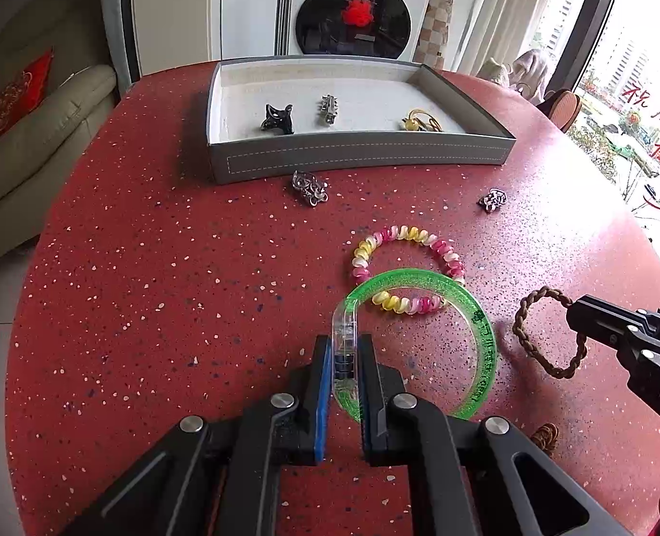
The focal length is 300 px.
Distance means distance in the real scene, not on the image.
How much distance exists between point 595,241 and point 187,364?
1.277 ft

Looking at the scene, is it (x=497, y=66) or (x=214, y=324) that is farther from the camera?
(x=497, y=66)

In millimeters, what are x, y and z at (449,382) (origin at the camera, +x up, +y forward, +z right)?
(-63, 143, 64)

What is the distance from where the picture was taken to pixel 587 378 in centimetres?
14.4

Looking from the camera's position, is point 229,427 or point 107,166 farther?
point 107,166

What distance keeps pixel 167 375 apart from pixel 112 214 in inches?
5.66

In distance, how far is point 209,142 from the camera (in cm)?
18.1

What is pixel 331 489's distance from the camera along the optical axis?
0.357 ft

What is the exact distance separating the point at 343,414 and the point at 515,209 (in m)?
0.23

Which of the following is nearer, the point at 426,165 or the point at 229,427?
the point at 229,427

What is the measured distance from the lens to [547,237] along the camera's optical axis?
0.22 m

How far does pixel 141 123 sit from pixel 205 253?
9.14 inches

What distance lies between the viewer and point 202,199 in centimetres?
19.9

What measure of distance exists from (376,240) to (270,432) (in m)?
0.14

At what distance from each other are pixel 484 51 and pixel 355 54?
0.58 m

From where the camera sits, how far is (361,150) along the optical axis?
0.708 feet

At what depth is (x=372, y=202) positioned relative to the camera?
21.1 cm

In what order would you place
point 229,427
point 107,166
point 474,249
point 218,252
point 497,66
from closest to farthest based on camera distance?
point 229,427 → point 218,252 → point 474,249 → point 107,166 → point 497,66

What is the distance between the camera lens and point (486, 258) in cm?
19.4

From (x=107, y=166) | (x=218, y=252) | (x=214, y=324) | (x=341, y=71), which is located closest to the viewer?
(x=214, y=324)

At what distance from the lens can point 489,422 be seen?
60mm

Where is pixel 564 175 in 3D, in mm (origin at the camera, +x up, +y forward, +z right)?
(130, 298, 322)

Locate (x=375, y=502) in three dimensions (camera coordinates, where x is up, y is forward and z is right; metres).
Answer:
(-0.111, 0.106, 0.019)
